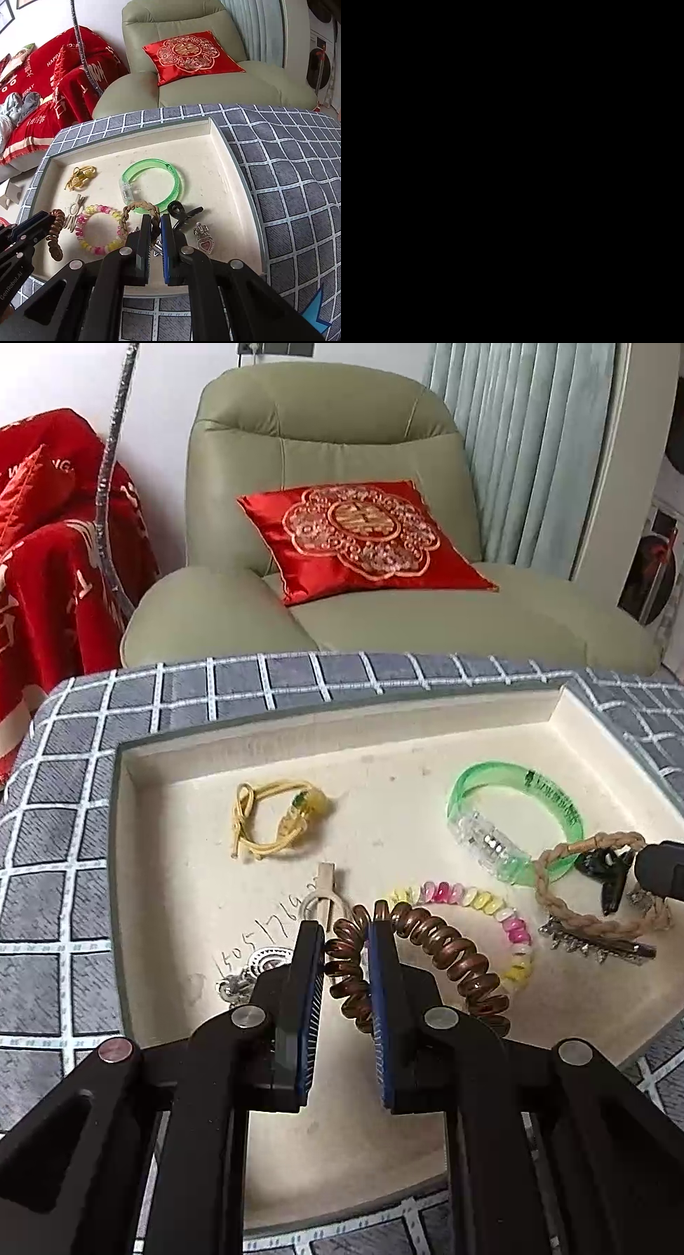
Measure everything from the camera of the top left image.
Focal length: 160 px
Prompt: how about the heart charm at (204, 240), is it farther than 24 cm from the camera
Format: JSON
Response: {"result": false}

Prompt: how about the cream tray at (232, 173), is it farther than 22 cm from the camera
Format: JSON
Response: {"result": false}

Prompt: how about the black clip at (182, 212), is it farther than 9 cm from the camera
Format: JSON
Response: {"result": true}

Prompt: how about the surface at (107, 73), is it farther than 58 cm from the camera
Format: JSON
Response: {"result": true}

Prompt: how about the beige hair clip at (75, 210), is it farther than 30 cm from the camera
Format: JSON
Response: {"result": false}

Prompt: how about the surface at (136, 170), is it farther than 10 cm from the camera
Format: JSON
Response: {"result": true}

